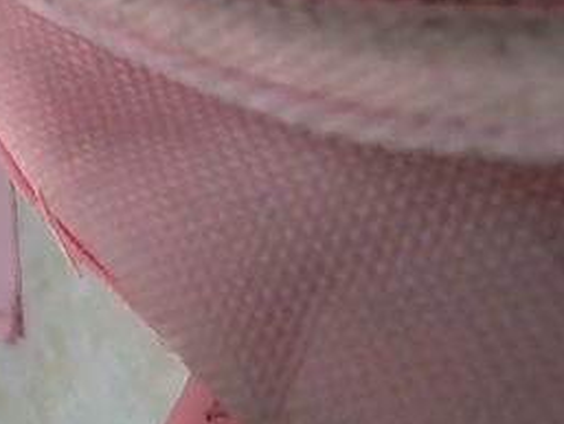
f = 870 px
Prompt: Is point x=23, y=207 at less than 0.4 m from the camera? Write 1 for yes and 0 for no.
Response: 1

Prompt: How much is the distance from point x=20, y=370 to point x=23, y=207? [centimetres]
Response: 5.8 cm.

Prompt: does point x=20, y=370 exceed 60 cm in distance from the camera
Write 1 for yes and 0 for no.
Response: 0

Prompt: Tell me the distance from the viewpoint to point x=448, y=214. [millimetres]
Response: 64 mm.

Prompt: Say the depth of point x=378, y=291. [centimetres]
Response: 6.6 cm.

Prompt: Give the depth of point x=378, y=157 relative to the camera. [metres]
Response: 0.067 m.

